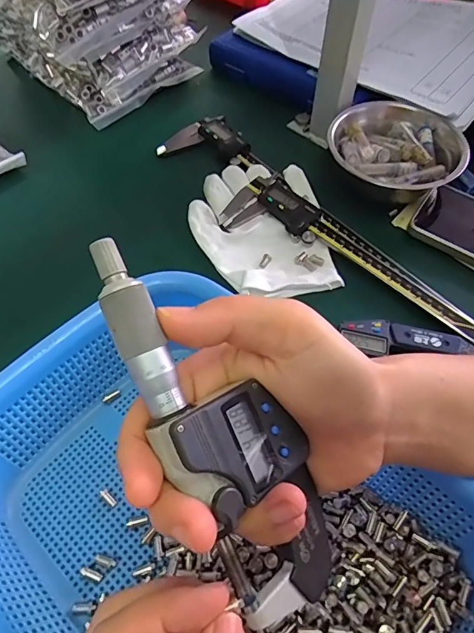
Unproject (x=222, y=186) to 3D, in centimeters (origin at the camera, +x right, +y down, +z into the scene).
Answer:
(-1.3, -12.7, 43.1)

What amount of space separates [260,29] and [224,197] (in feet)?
0.843

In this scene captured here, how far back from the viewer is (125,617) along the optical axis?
144mm

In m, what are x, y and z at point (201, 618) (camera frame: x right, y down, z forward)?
(-0.012, 0.100, 0.147)

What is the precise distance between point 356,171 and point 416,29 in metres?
0.249

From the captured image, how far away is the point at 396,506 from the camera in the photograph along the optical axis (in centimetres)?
26.5

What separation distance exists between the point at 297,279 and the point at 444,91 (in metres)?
0.272

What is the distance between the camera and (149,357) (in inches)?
6.11

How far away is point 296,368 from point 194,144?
15.00 inches

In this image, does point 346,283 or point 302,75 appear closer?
point 346,283

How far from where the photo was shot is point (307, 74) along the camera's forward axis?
1.609 feet

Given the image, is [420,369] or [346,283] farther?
[346,283]

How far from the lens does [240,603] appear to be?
0.509 ft

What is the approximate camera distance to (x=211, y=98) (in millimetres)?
560

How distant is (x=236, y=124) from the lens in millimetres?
571

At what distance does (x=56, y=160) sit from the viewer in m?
0.472

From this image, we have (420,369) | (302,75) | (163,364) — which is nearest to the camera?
(163,364)

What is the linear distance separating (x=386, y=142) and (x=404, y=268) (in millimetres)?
142

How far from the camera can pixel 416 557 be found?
0.820 ft

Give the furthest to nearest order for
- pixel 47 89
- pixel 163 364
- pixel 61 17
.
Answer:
pixel 47 89 → pixel 61 17 → pixel 163 364

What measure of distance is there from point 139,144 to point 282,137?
0.176 m

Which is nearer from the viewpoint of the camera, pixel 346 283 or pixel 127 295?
pixel 127 295

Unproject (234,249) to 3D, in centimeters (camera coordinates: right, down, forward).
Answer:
(-0.2, -5.9, 39.4)
